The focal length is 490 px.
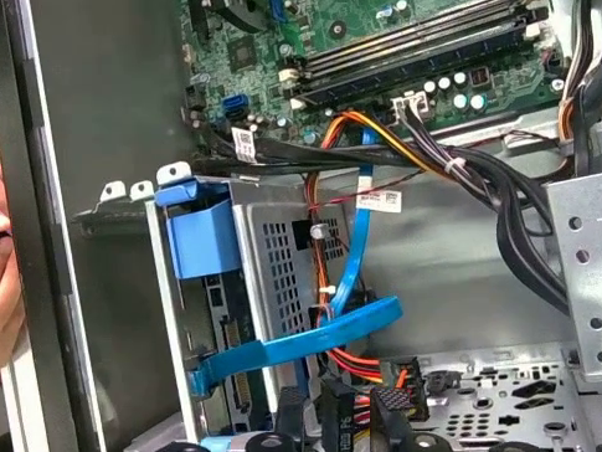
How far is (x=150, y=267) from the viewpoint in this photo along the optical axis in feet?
0.972

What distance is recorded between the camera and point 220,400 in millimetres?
209

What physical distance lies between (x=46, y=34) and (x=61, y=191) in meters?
0.079

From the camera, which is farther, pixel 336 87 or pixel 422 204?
pixel 422 204

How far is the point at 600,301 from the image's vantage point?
14.3 cm

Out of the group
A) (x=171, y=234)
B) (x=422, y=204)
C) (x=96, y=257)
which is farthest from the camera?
(x=422, y=204)

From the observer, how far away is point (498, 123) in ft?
0.955

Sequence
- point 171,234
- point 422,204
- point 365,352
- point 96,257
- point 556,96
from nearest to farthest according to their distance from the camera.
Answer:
1. point 171,234
2. point 96,257
3. point 556,96
4. point 422,204
5. point 365,352

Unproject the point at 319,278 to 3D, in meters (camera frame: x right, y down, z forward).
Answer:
(0.010, 0.029, 0.270)

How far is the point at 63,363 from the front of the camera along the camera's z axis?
0.710 feet

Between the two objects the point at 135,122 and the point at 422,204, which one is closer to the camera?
the point at 135,122

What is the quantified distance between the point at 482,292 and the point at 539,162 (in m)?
0.087

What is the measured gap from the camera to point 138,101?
30.9 centimetres

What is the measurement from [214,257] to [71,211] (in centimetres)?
8.0

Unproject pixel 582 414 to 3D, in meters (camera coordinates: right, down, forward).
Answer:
(0.119, 0.080, 0.206)

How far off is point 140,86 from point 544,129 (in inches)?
9.79

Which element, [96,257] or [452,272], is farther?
[452,272]

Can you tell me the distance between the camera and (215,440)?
201 mm

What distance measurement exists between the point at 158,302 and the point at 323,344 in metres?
0.168

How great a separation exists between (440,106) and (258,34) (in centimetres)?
13.9

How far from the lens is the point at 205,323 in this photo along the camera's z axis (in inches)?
8.25

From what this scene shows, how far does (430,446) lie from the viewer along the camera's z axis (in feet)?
0.359

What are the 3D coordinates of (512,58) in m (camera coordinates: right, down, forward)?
(0.122, -0.097, 0.281)
